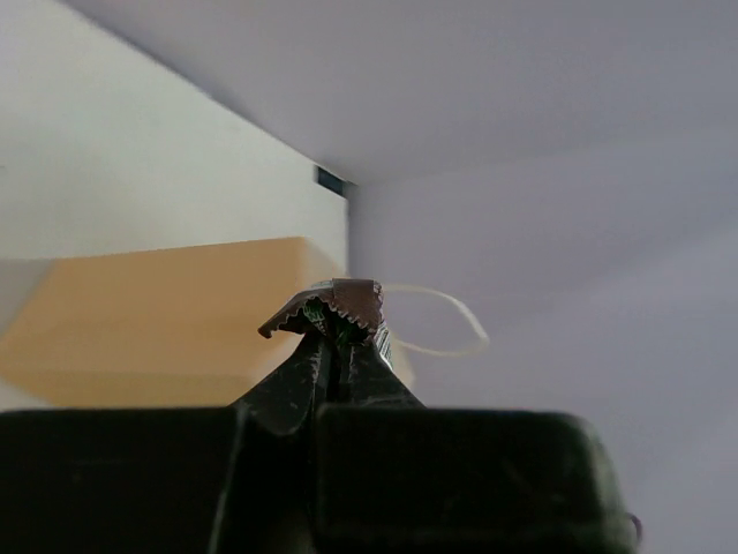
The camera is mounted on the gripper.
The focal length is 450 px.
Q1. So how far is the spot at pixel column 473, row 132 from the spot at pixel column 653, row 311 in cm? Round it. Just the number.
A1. 39

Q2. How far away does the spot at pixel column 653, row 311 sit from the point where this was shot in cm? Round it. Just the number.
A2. 70

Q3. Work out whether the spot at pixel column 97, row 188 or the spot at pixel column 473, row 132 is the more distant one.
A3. spot at pixel column 473, row 132

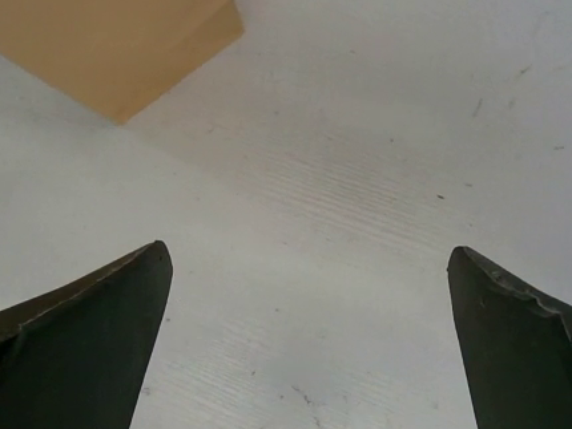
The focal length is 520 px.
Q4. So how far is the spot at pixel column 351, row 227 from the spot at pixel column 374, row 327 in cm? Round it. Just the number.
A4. 7

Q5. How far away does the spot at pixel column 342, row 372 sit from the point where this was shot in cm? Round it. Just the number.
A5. 34

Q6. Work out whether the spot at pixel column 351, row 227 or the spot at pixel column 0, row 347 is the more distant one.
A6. spot at pixel column 351, row 227

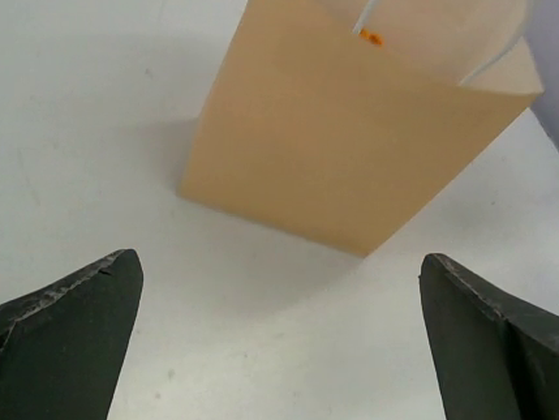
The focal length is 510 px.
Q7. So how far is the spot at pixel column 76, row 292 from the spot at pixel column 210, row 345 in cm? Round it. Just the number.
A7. 35

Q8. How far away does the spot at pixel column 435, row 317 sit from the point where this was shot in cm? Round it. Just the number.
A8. 13

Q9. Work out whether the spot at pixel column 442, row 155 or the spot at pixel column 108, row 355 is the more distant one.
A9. spot at pixel column 442, row 155

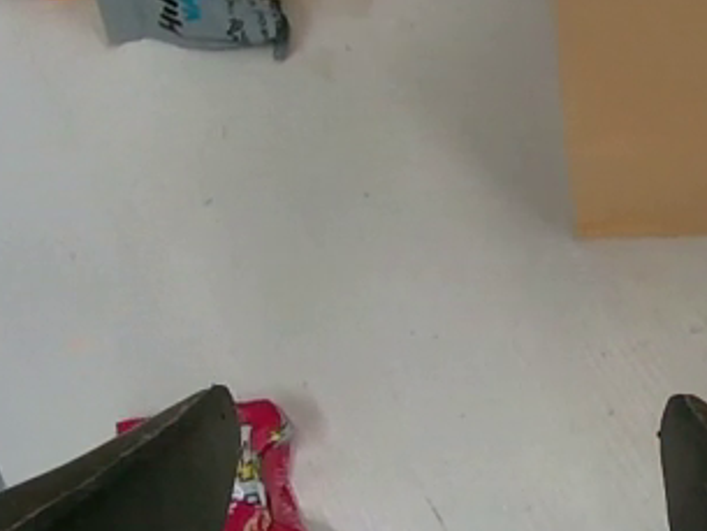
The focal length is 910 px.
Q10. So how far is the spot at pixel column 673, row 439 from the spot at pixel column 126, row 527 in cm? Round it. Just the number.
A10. 8

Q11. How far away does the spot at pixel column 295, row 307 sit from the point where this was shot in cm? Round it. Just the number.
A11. 40

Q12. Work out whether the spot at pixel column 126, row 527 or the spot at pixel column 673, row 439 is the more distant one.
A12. spot at pixel column 673, row 439

